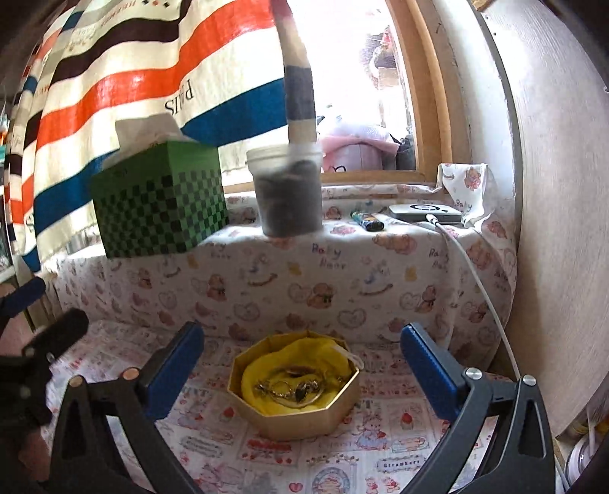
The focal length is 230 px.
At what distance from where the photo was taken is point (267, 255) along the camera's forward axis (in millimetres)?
260

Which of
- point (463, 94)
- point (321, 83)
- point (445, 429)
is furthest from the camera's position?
point (321, 83)

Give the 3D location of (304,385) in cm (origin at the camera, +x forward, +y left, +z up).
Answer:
(20.7, -0.1, -12.8)

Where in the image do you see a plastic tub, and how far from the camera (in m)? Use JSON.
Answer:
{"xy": [287, 190], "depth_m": 0.252}

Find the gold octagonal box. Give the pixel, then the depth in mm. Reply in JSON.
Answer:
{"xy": [293, 412], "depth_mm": 163}

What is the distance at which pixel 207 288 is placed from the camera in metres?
0.286

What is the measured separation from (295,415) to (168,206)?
0.805ft

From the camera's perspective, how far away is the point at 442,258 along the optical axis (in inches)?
9.25

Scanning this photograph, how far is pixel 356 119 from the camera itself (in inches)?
14.94

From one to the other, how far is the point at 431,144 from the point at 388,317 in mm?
304

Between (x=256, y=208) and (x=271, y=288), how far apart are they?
0.143 meters

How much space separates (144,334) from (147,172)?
0.862ft

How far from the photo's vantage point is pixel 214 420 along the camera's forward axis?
17.7cm

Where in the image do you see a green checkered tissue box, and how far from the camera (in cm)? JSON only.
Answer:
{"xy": [160, 213], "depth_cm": 23.3}

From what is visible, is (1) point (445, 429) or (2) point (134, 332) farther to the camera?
(2) point (134, 332)

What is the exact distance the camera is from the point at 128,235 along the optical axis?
249 mm

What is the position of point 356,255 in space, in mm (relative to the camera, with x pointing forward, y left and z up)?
(241, -55, 0)

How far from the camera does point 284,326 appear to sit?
0.957 feet

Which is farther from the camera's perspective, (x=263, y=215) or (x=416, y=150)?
(x=416, y=150)

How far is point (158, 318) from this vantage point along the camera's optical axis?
12.69 inches
